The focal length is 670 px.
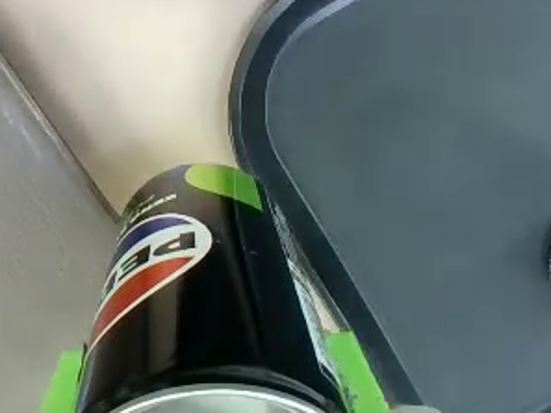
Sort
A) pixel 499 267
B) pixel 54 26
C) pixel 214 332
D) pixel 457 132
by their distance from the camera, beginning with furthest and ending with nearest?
pixel 499 267
pixel 457 132
pixel 54 26
pixel 214 332

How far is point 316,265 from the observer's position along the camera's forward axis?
29.2cm

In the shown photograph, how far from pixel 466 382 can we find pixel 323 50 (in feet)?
0.595

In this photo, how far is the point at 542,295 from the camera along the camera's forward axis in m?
0.306

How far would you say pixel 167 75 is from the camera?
0.842 ft

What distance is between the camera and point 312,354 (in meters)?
0.119

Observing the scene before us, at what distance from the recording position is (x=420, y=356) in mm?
315

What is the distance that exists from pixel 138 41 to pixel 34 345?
15.5 centimetres

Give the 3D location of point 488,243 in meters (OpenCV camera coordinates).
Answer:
(0.096, 0.017, 0.293)

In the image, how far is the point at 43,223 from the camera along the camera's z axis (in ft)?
0.912

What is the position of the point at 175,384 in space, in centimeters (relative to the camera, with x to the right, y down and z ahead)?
(-1.5, 2.8, 10.3)

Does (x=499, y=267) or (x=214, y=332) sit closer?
(x=214, y=332)

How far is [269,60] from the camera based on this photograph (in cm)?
25.5

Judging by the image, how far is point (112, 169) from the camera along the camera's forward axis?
0.271 m

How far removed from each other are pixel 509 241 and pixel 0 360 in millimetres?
248

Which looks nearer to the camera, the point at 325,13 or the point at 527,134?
the point at 325,13

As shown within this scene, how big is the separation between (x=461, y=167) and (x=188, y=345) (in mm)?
193
